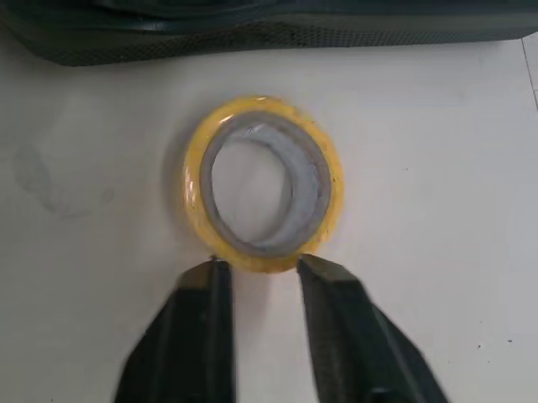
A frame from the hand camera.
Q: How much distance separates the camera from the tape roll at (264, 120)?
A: About 0.113 metres.
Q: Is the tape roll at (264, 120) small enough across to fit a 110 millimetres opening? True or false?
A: True
